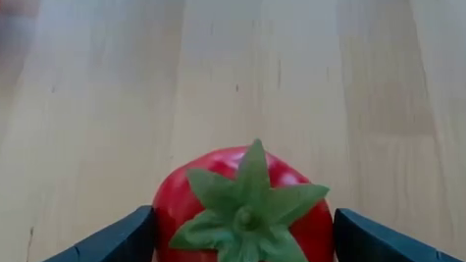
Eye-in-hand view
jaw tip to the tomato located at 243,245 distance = 1.7 cm
